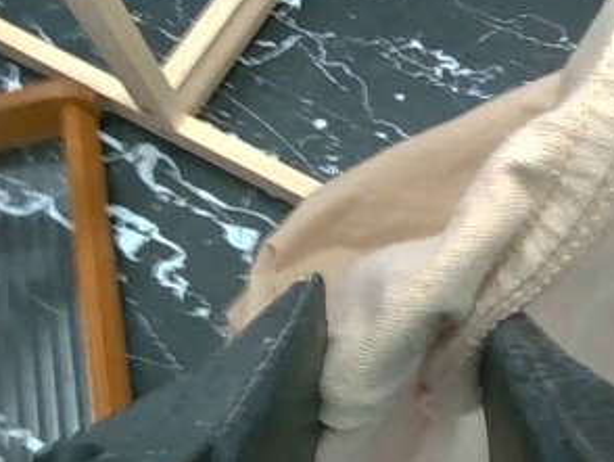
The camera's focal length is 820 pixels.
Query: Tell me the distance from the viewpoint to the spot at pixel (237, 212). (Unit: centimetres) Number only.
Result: 46.4
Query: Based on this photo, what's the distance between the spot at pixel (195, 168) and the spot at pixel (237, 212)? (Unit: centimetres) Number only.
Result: 3.8
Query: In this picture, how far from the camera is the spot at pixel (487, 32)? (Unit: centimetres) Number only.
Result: 48.3
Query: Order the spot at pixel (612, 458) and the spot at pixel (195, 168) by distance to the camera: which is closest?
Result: spot at pixel (612, 458)
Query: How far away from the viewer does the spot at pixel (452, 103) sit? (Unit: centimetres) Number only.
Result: 46.9
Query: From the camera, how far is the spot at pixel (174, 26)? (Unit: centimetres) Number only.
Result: 51.4
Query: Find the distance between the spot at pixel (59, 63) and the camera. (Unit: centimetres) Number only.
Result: 48.7
